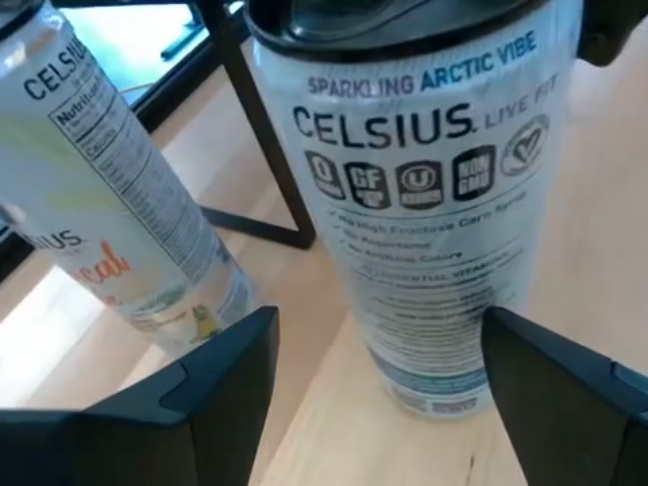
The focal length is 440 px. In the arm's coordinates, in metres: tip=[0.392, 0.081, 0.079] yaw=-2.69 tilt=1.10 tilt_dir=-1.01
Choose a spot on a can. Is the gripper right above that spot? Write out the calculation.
Can: pixel (18, 119)
Going straight down, the gripper lands at: (376, 323)
Gap right in the image ≈ -0.085 m
Gap up in the image ≈ 0.043 m
Image right, in the arm's axes = (cos(yaw), sin(yaw)) = (cos(-2.69), sin(-2.69)) = (-0.900, -0.436)
Image up, in the arm's axes = (-sin(yaw), cos(yaw)) = (0.436, -0.900)
Move = gap right × image right + gap up × image up = -0.085 × (-0.900, -0.436) + 0.043 × (0.436, -0.900) = (0.095, -0.002) m
Goal = tip + move = (0.392, 0.081) + (0.095, -0.002) = (0.487, 0.079) m
Length of the move = √(0.095² + (-0.002)²) = 0.095 m
Lined up (within 0.02 m)? 0.095 ≥ 0.02, so no
